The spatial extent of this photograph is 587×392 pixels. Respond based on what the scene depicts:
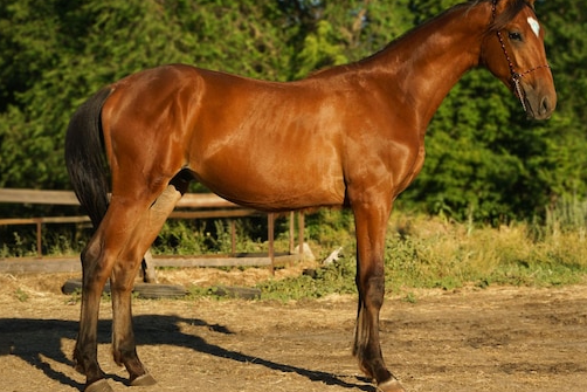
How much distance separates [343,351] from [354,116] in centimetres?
219

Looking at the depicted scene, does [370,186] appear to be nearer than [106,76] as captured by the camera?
Yes

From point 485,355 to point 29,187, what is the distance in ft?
40.1

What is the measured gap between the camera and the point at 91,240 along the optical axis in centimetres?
640

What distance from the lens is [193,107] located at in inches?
253

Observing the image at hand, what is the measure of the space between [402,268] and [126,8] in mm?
7549

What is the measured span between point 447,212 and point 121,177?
35.5 feet

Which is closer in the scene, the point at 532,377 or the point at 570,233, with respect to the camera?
the point at 532,377

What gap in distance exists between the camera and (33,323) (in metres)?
9.03

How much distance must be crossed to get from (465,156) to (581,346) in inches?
330

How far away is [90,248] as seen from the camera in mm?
6408

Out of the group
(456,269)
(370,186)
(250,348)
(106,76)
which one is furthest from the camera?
(106,76)

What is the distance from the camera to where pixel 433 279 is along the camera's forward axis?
11320mm

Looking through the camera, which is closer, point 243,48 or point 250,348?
point 250,348

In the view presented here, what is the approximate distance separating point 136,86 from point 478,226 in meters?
10.6

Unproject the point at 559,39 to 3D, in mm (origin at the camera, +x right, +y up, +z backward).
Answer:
(4690, 2763, -16251)

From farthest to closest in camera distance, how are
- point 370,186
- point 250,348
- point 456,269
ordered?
point 456,269 > point 250,348 > point 370,186

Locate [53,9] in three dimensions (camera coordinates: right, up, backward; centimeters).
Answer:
(-459, 355, -1773)

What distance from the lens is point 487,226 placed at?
16.0 m

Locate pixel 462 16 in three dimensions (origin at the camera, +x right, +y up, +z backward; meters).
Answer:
(1.21, 1.29, -6.63)

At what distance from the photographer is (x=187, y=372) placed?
690cm

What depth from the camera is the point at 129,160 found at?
250 inches

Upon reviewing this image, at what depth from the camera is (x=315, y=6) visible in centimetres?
1859
